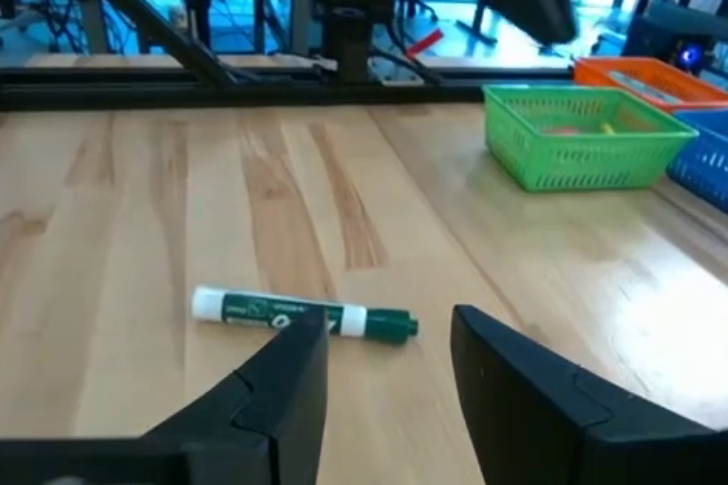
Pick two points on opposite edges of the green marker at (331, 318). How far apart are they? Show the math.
Physical size ≈ 12.1 cm
Edge pixels: (192, 302), (417, 329)
Apparent size = √((417 − 192)² + (329 − 302)²) = 227 px
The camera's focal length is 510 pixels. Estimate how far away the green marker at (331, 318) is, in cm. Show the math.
Distance from the camera = focal length × physical size ÷ apparent size = 510 × 12.1 ÷ 227 = 27.2 cm
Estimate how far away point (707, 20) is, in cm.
286.4
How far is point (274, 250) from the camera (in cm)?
32.9
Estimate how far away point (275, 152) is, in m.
0.45
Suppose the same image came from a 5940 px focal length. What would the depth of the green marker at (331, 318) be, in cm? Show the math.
Distance from the camera = focal length × physical size ÷ apparent size = 5940 × 12.1 ÷ 227 = 316.6 cm
